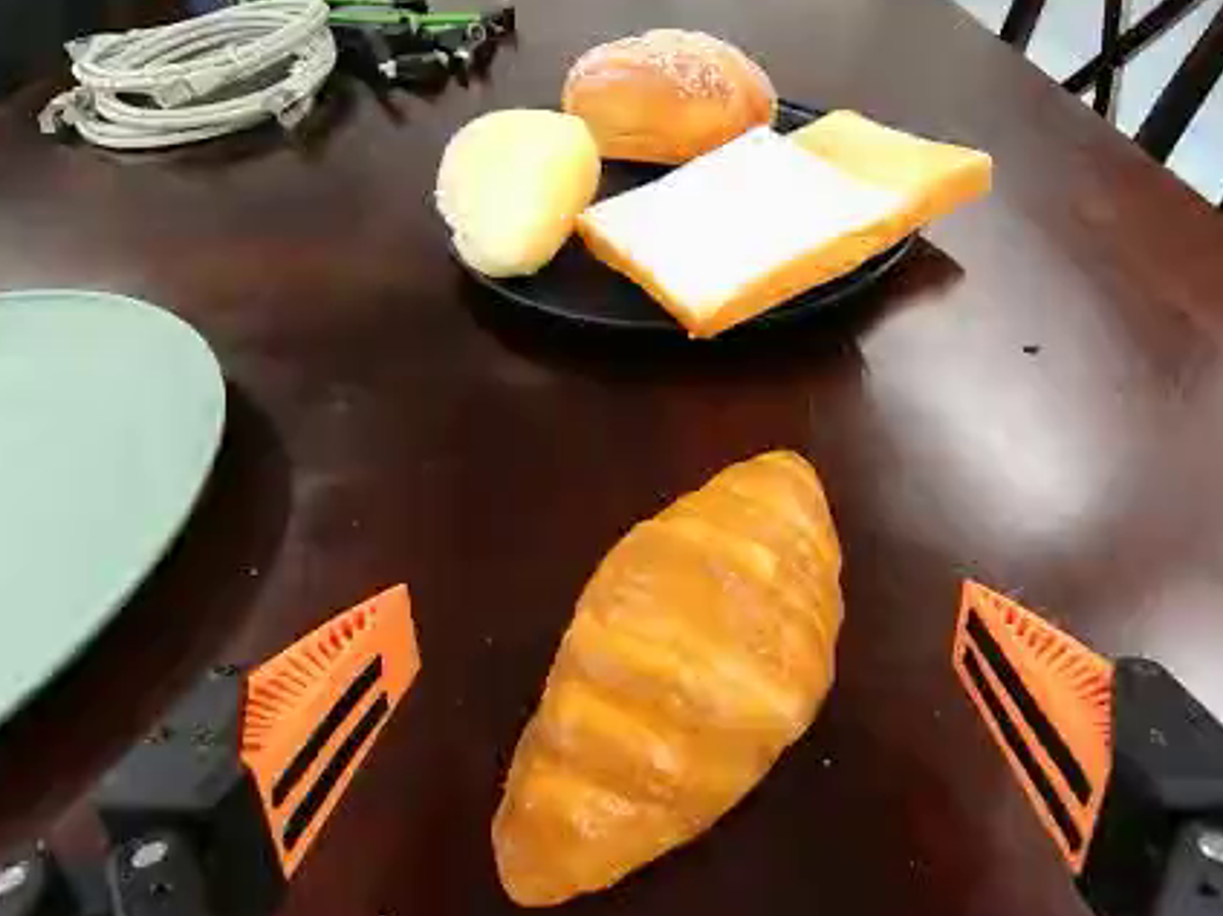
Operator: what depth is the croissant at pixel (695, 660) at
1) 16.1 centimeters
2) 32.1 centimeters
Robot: 1
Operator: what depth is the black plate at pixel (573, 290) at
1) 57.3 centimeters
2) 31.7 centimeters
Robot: 2
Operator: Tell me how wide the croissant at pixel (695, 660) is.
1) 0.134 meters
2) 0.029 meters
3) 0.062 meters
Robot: 3
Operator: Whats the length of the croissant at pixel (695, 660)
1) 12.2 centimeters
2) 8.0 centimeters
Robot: 1
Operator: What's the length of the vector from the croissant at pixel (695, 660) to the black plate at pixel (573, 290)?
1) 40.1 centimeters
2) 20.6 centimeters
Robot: 2
